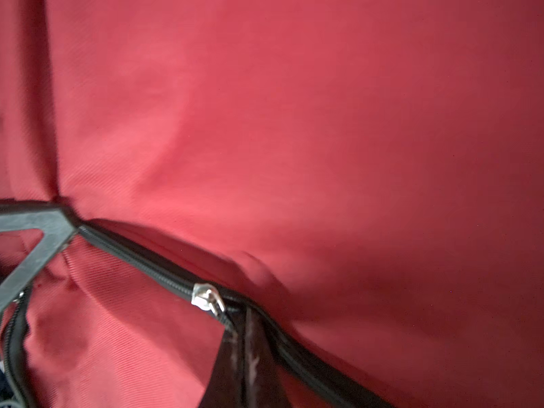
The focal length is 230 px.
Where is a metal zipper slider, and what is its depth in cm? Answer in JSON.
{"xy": [206, 299], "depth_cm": 9.8}
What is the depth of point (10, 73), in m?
0.100
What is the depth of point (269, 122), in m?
0.082
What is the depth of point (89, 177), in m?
0.104
